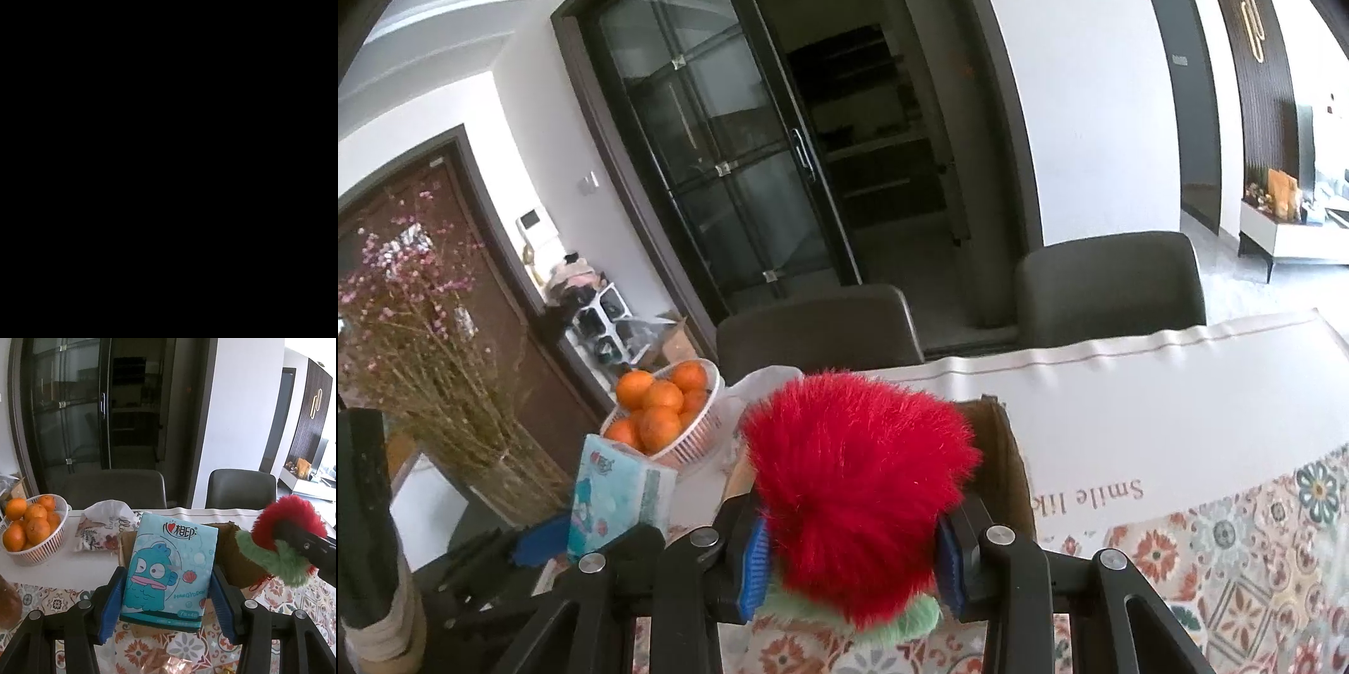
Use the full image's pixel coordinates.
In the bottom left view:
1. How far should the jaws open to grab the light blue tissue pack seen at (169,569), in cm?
5.1
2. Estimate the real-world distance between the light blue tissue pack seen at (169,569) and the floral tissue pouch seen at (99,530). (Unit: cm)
37.1
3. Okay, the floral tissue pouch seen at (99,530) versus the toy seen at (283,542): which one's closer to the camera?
toy
